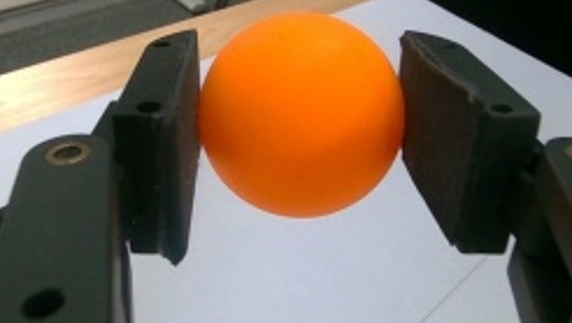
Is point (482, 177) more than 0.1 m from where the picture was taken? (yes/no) No.
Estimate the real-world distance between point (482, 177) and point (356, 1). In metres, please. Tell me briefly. Measured point to point, point (482, 177) and point (356, 1) are 0.635 m apart.
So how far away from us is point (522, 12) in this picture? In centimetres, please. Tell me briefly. Point (522, 12) lies at roughly 123.6 cm from the camera.
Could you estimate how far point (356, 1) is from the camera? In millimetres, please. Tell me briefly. The distance from the camera to point (356, 1) is 676 mm.
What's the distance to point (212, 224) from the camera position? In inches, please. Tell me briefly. The depth of point (212, 224) is 13.9 in.
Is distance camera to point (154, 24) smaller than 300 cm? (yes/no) Yes.
